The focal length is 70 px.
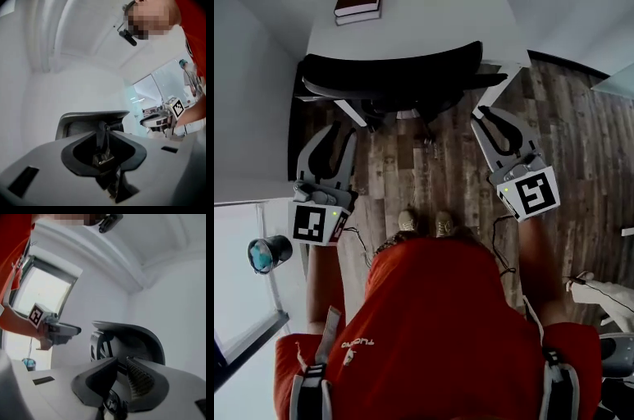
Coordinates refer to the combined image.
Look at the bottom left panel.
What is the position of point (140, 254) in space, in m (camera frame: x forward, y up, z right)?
(1.313, 1.577, 0.826)

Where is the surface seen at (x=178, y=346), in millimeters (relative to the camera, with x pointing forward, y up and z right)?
(562, -389, 924)

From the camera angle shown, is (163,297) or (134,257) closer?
(163,297)

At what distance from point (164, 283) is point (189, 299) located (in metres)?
0.525

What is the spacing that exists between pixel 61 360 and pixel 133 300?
5.152 ft

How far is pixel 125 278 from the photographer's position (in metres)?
1.221

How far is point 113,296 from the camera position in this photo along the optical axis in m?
1.337

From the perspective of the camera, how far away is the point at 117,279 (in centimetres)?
130.9

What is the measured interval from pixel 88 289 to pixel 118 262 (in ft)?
2.000

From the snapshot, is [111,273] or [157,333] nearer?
[157,333]

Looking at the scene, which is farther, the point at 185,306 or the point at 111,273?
the point at 111,273

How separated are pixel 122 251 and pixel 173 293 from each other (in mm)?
1262

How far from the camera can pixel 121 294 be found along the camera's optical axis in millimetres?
1452

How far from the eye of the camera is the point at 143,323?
1.083m

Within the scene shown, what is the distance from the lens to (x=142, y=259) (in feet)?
4.575

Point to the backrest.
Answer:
[132,335]

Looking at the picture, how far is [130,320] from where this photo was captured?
52.19 inches

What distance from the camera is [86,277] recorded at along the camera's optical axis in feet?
3.484
